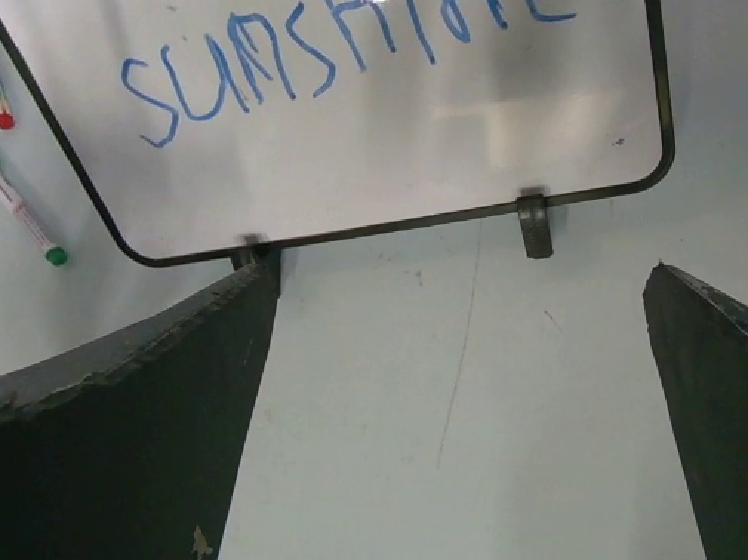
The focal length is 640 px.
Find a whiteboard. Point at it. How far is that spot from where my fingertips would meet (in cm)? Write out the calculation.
Where the fingertips would meet: pixel (461, 281), depth ~ 14.9 cm
Whiteboard: pixel (334, 34), depth ~ 27.8 cm
Forward = object depth - fingertip depth = 27.8 - 14.9 = 12.9 cm
Right of the fingertips ~ -5.6 cm
Down from the fingertips ~ -9.3 cm
Straight-line distance = sqrt(forward**2 + right**2 + down**2) = sqrt(12.9**2 + (-5.6)**2 + (-9.3)**2) = 16.9 cm
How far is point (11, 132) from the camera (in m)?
0.447
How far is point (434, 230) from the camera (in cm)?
34.1
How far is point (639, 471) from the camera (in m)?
0.279
